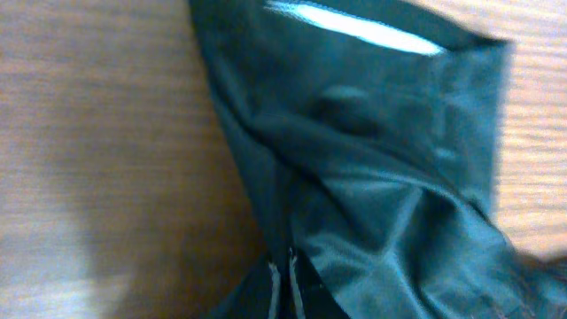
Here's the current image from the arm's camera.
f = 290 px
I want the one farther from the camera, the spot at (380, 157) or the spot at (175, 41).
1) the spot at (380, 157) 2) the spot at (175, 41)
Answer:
1) the spot at (380, 157)
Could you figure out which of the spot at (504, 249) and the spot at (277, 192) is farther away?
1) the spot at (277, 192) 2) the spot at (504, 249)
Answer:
2) the spot at (504, 249)
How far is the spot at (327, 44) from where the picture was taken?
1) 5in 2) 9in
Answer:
1) 5in
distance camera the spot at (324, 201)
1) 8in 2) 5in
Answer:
2) 5in
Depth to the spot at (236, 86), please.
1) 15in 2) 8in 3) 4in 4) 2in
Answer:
3) 4in
